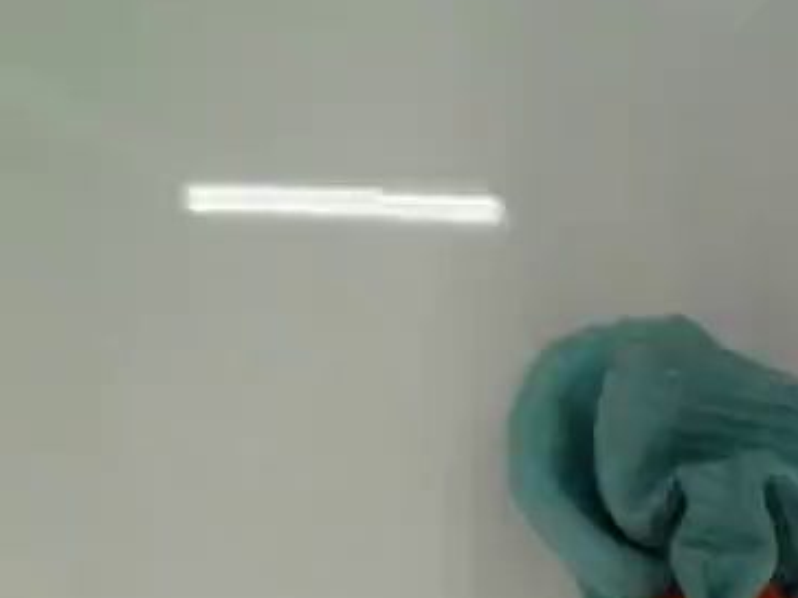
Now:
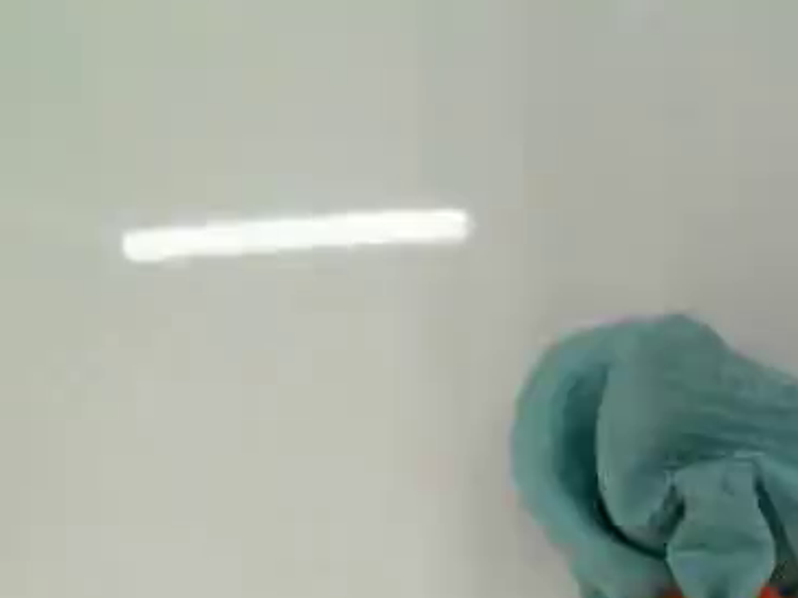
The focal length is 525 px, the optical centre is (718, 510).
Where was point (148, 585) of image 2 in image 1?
[247, 511]
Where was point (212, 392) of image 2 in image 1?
[344, 317]
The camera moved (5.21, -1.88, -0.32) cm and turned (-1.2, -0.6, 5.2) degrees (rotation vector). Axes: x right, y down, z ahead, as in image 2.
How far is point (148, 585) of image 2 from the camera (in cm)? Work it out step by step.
Match in image 1: (247, 511)
Lens distortion: too large to triangulate
Depth by eye ≈ 21.5 cm
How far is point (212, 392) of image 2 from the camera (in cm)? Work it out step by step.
Match in image 1: (344, 317)
Lens distortion: too large to triangulate
Depth by eye ≈ 20.5 cm
